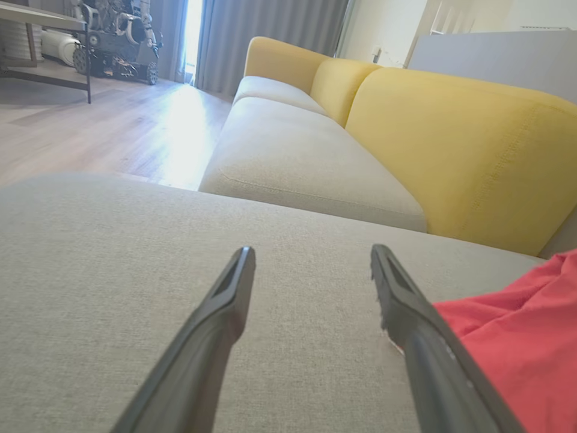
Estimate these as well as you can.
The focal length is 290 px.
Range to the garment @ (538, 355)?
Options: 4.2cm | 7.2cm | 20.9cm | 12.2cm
20.9cm
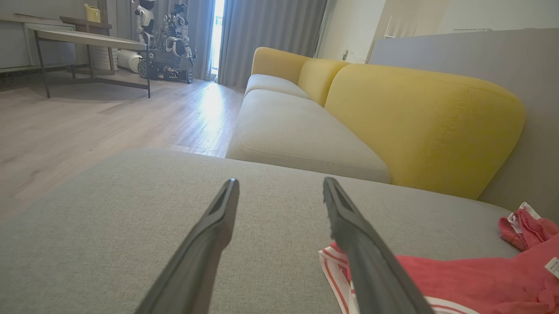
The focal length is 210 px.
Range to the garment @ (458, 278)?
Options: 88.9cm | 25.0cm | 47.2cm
25.0cm
